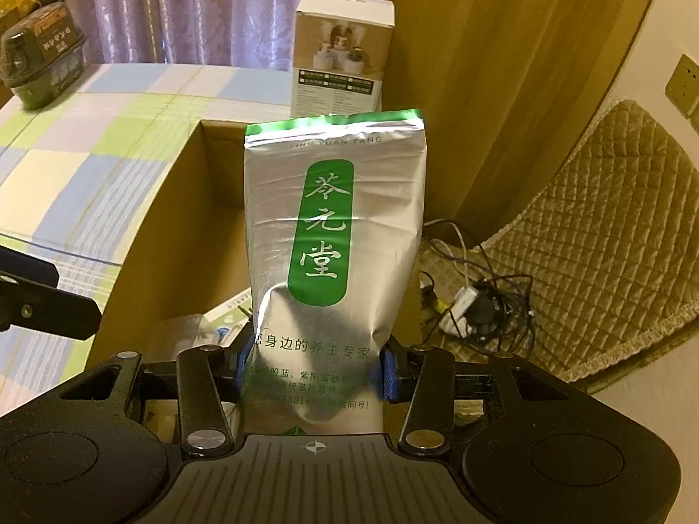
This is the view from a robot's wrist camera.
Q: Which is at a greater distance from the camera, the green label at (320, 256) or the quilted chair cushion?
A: quilted chair cushion
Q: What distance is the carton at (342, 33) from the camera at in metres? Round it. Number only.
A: 0.43
